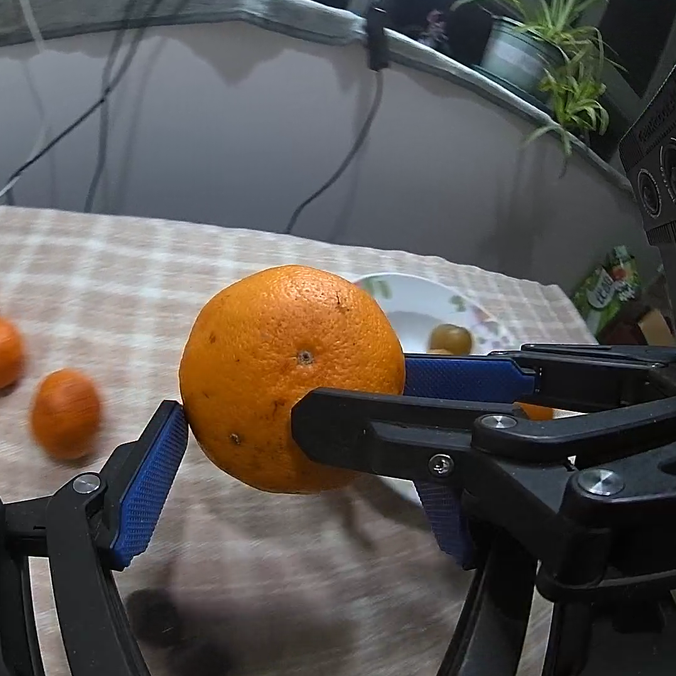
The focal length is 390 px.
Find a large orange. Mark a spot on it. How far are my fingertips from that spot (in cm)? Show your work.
Where the fingertips would meet: at (293, 405), depth ≈ 13.1 cm
Large orange: at (292, 331), depth ≈ 10.1 cm
Forward = object depth - fingertip depth = 10.1 - 13.1 = -3.0 cm
Right of the fingertips ≈ 0.0 cm
Down from the fingertips ≈ -2.8 cm
Distance = √(forward² + right² + down²) = √((-3.0)² + 0.0² + (-2.8)²) = 4.1 cm
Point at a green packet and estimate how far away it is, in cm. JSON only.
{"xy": [612, 282], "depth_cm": 63.1}
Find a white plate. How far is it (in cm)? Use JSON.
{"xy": [413, 302], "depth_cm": 27.2}
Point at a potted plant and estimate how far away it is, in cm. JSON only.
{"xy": [528, 48], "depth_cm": 39.1}
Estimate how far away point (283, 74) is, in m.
0.354
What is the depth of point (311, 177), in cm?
45.3
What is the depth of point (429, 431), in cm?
7.2
